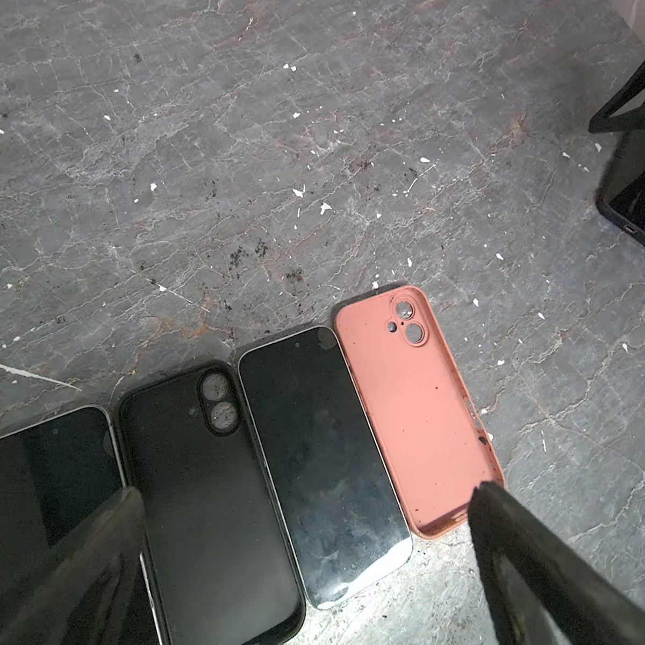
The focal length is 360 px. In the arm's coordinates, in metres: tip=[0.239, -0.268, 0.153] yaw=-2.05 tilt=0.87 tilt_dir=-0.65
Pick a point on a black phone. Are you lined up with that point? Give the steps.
Black phone: at (332, 485)
Spot straight below the gripper: (266, 486)
Error right in the image ≈ 0.043 m
Error up in the image ≈ 0.000 m
Image right, in the arm's axes = (cos(yaw), sin(yaw)) = (cos(-2.05), sin(-2.05)) = (-0.461, -0.887)
Image up, in the arm's axes = (-sin(yaw), cos(yaw)) = (0.887, -0.461)
Move = error right · image right + error up · image up = 0.043 · (-0.461, -0.887) + 0.000 · (0.887, -0.461) = (-0.020, -0.038) m
Target = tip + move = (0.239, -0.268) + (-0.020, -0.038) = (0.219, -0.306) m
Distance to move = √((-0.020)² + (-0.038)²) = 0.043 m
Lined up (within 0.02 m)? 0.043 ≥ 0.02, so no
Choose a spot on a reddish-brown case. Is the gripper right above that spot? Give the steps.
Reddish-brown case: at (429, 431)
Spot straight below the gripper: (266, 486)
Error right in the image ≈ 0.113 m
Error up in the image ≈ 0.030 m
Image right, in the arm's axes = (cos(yaw), sin(yaw)) = (cos(-2.05), sin(-2.05)) = (-0.461, -0.887)
Image up, in the arm's axes = (-sin(yaw), cos(yaw)) = (0.887, -0.461)
Move = error right · image right + error up · image up = 0.113 · (-0.461, -0.887) + 0.030 · (0.887, -0.461) = (-0.025, -0.114) m
Target = tip + move = (0.239, -0.268) + (-0.025, -0.114) = (0.214, -0.382) m
Distance to move = √((-0.025)² + (-0.114)²) = 0.117 m
Lined up (within 0.02 m)? 0.117 ≥ 0.02, so no
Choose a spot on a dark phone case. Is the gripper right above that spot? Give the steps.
Dark phone case: at (218, 543)
Spot straight below the gripper: (266, 486)
Error right in the image ≈ -0.026 m
Error up in the image ≈ -0.028 m
Image right, in the arm's axes = (cos(yaw), sin(yaw)) = (cos(-2.05), sin(-2.05)) = (-0.461, -0.887)
Image up, in the arm's axes = (-sin(yaw), cos(yaw)) = (0.887, -0.461)
Move = error right · image right + error up · image up = -0.026 · (-0.461, -0.887) + (-0.028) · (0.887, -0.461) = (-0.013, 0.036) m
Target = tip + move = (0.239, -0.268) + (-0.013, 0.036) = (0.226, -0.232) m
Distance to move = √((-0.013)² + 0.036²) = 0.038 m
Lined up (within 0.02 m)? 0.038 ≥ 0.02, so no
